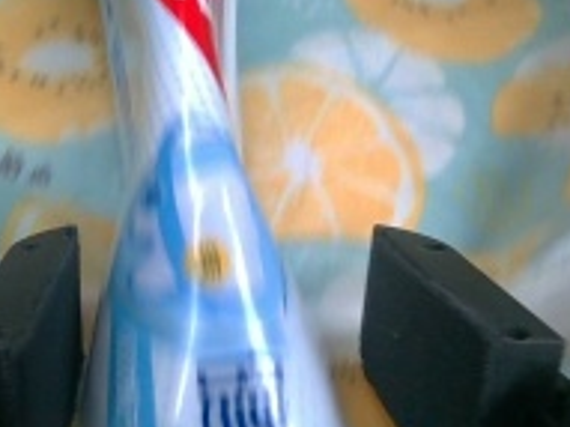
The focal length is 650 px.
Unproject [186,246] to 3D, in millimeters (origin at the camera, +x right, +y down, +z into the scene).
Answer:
(-12, 4, 80)

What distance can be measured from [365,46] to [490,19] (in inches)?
1.32

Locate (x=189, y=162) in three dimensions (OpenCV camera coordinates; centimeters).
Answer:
(-1.1, -0.6, 7.1)

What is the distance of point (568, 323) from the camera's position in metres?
0.129

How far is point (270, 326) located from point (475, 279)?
27mm

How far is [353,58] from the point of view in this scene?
15.5 centimetres

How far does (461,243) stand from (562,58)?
5.8 cm

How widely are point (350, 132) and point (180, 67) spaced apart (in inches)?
2.87

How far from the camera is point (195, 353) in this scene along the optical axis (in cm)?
7.6

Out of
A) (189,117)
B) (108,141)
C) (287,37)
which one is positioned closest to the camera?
(189,117)

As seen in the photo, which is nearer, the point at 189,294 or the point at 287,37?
the point at 189,294

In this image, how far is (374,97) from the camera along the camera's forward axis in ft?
0.495

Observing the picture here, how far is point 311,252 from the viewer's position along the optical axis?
0.129 m

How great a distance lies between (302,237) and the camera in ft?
0.426

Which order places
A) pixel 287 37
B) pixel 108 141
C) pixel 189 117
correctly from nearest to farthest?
pixel 189 117 < pixel 108 141 < pixel 287 37

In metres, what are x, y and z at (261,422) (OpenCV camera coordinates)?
(-0.003, 0.024, 0.075)

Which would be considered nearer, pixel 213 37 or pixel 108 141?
pixel 213 37

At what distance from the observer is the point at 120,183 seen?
12.7 centimetres

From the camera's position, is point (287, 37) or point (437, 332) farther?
point (287, 37)

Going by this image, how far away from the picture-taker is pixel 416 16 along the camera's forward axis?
0.165 m

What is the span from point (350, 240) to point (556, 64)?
0.230 ft

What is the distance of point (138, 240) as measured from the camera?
6.9 cm

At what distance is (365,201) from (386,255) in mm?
44
